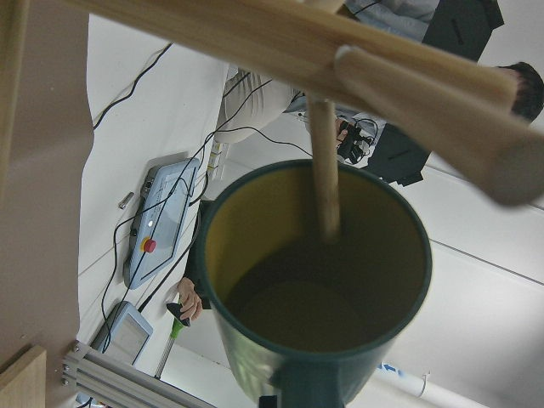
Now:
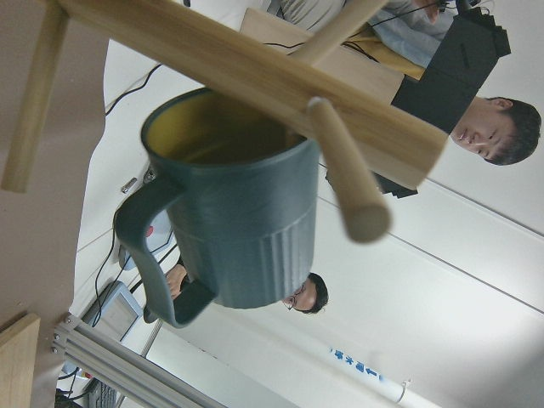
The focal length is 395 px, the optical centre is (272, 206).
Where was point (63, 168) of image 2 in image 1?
[53, 187]
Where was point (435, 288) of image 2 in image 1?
[446, 275]
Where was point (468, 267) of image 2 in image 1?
[477, 250]
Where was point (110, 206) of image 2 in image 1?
[109, 224]
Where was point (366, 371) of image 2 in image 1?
[385, 367]
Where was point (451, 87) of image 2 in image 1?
hidden
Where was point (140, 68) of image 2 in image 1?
[125, 75]
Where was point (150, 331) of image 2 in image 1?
[163, 350]
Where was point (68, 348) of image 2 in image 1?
[79, 379]
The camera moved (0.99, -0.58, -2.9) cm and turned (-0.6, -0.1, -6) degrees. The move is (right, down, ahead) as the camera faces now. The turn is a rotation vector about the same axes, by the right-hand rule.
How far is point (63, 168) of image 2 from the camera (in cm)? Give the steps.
In image 1: (53, 187)
Lens distortion: small
Without the rotation = (53, 187) rotated by (0.6, 0.1, 6) degrees = (57, 160)
Parallax in y = 160 - 168 = -8 px, too small to triangulate
Estimated depth ≈ 42.0 cm
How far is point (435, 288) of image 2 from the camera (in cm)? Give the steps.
In image 1: (446, 275)
Lens distortion: small
Without the rotation = (446, 275) rotated by (0.6, 0.1, 6) degrees = (439, 289)
Parallax in x = 439 - 435 = 4 px, too small to triangulate
Estimated depth ≈ 254.2 cm
